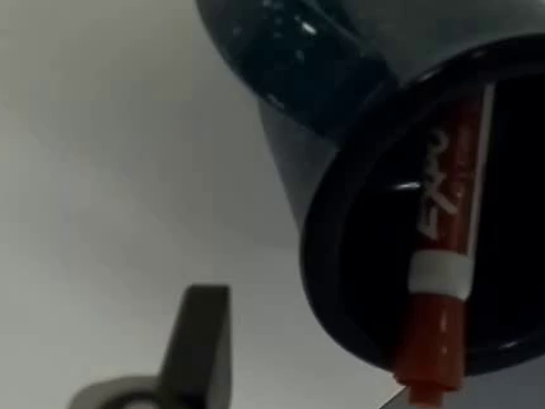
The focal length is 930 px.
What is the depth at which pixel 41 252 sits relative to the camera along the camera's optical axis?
32.5cm

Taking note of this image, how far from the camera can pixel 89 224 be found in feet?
1.058

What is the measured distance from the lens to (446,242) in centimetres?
25.1

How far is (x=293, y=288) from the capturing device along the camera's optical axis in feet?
1.176

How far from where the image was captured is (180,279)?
1.130 feet

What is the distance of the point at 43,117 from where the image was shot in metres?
0.296

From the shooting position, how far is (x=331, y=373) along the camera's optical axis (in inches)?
15.33

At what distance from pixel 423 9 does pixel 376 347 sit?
3.55 inches

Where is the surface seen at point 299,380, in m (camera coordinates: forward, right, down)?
(0.388, 0.012, 0.073)

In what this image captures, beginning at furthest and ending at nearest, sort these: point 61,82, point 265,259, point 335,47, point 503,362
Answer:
point 265,259, point 61,82, point 503,362, point 335,47

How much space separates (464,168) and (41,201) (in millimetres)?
142

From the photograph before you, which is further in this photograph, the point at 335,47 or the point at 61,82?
the point at 61,82

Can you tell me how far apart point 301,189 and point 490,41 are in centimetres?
6.0

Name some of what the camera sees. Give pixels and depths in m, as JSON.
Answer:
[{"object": "red Expo marker", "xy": [442, 200], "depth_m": 0.256}]

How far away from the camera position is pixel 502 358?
0.261m

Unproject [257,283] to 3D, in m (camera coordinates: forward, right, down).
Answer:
(0.353, -0.005, 0.030)

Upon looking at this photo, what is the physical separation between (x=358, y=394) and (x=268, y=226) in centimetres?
10.3

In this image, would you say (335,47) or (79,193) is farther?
(79,193)
